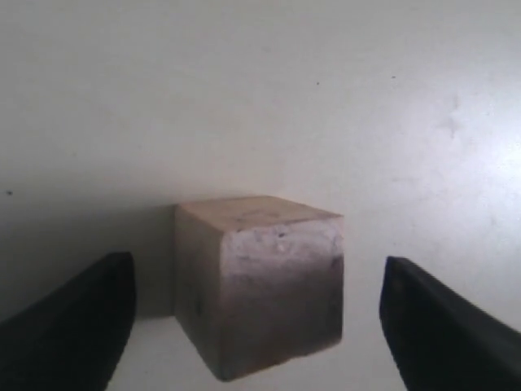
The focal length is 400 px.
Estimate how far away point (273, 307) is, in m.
0.108
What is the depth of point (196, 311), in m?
0.116
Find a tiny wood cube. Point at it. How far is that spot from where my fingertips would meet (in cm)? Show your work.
Where the fingertips would meet: at (264, 284), depth ≈ 12.0 cm
Tiny wood cube: at (259, 260), depth ≈ 10.5 cm
Ahead = object depth - fingertip depth = 10.5 - 12.0 = -1.5 cm
Right of the fingertips ≈ -0.2 cm
Down from the fingertips ≈ -1.0 cm
Total distance = √(ahead² + right² + down²) = √((-1.5)² + (-0.2)² + (-1.0)²) = 1.8 cm
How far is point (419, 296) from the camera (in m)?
0.097
